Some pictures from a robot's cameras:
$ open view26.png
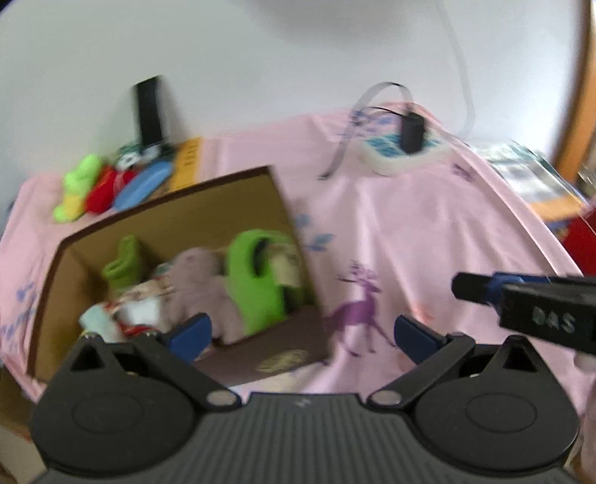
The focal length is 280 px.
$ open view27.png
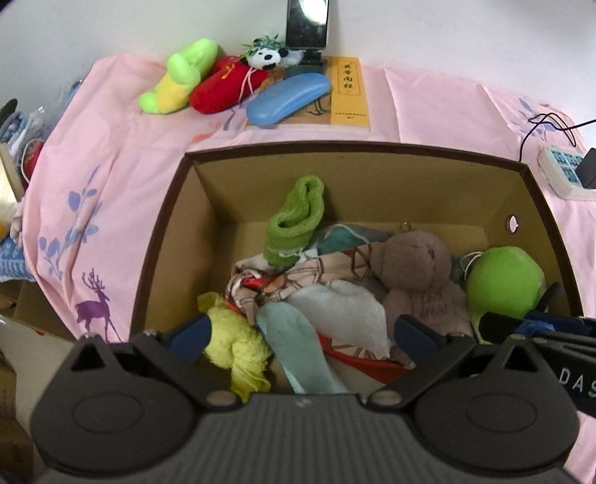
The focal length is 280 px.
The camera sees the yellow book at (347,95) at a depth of 40 cm.
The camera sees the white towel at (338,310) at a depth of 19 cm.
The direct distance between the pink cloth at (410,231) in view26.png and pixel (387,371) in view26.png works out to 20 cm.
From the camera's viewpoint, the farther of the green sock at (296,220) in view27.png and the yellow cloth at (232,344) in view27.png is the green sock.
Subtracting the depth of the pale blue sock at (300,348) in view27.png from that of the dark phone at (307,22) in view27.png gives 22 cm.
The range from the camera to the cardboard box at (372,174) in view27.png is 23 cm.
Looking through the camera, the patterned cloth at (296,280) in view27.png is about 22 cm away.
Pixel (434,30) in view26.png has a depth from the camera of 52 cm.
